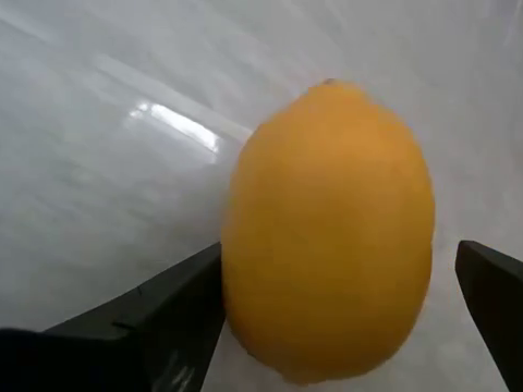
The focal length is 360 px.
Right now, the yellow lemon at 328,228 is 34 millimeters from the gripper tips.
